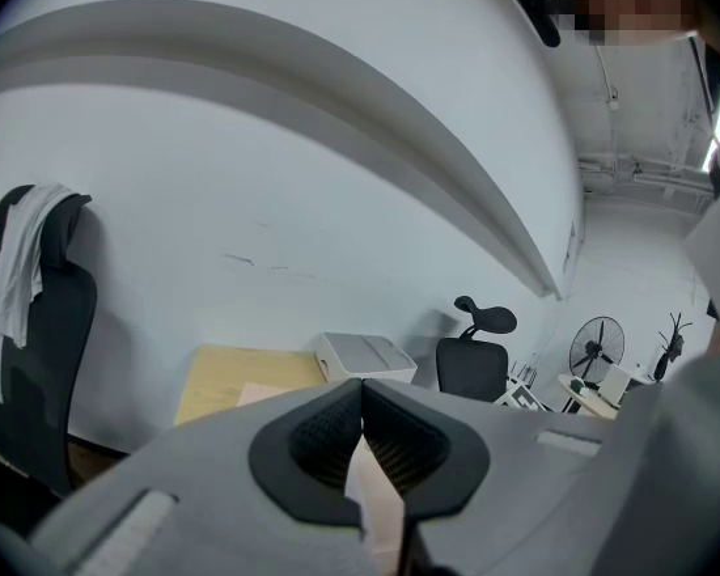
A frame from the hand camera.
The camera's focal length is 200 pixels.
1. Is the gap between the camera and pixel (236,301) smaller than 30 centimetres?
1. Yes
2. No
2
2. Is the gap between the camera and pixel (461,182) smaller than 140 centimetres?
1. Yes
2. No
1
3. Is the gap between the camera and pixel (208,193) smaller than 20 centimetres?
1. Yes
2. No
2
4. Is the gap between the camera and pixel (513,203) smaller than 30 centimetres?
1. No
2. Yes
1
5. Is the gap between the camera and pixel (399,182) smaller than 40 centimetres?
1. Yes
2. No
2
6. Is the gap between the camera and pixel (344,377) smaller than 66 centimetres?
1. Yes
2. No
1
